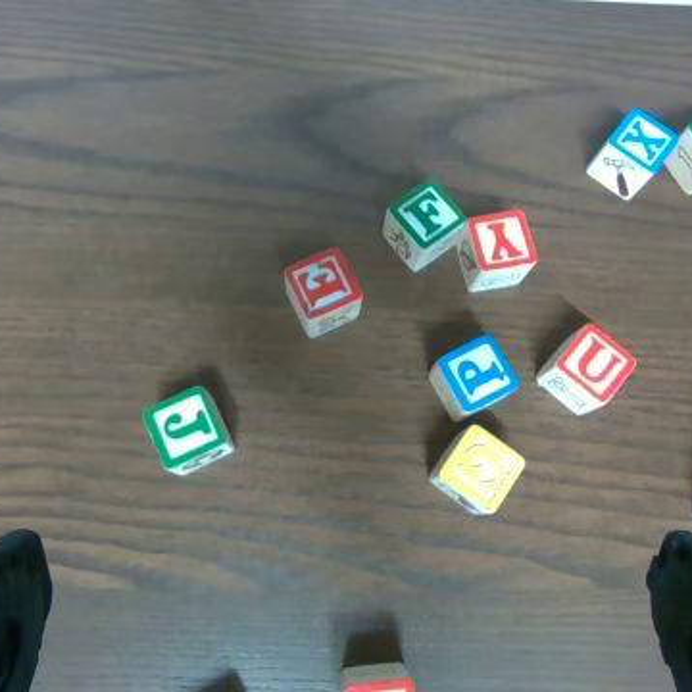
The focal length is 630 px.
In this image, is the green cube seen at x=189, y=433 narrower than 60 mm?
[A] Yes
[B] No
A

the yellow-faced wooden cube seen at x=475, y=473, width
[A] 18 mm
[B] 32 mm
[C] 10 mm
B

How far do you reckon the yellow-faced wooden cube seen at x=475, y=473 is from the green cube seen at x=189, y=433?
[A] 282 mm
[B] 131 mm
B

